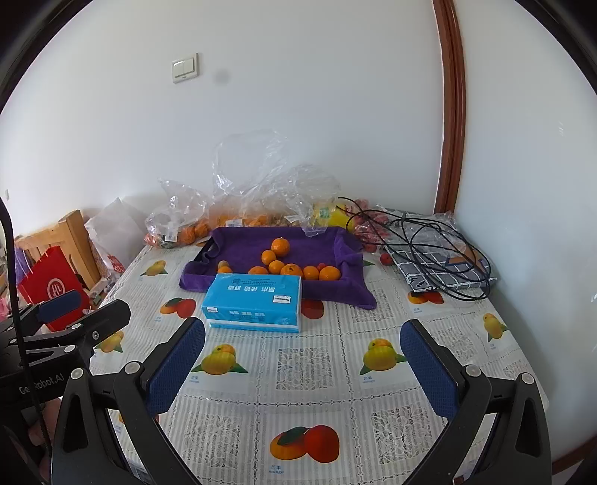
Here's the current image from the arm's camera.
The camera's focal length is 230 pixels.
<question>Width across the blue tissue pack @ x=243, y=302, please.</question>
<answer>approx. 9.2 centimetres</answer>
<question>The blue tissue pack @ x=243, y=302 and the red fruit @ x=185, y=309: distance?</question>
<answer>approx. 15.4 centimetres</answer>
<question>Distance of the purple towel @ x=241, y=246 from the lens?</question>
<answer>approx. 56.9 centimetres</answer>
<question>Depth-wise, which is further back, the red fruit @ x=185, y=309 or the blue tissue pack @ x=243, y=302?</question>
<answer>the red fruit</answer>
